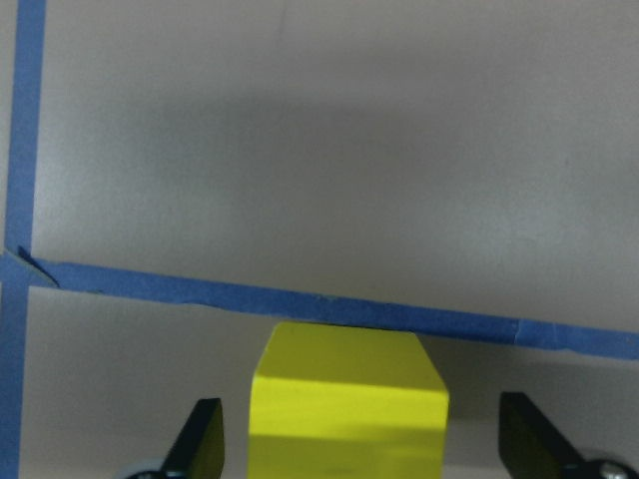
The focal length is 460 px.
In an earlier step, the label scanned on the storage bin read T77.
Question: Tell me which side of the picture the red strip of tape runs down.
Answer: The tape down the left side is blue, not red.

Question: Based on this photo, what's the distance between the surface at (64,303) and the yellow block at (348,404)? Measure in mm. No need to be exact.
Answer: 118

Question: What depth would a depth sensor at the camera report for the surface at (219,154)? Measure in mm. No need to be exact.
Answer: 169

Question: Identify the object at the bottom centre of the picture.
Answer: It is a yellow block.

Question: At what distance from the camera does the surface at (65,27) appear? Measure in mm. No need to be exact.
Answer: 165

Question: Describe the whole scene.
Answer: A yellow block sits on a plain grey surface between two dark gripper fingers at the bottom of the view. Strips of blue tape run across the surface and down its left side, crossing near the left edge.

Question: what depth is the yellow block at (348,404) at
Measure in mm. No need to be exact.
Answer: 122

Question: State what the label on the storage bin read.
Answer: It read T77.

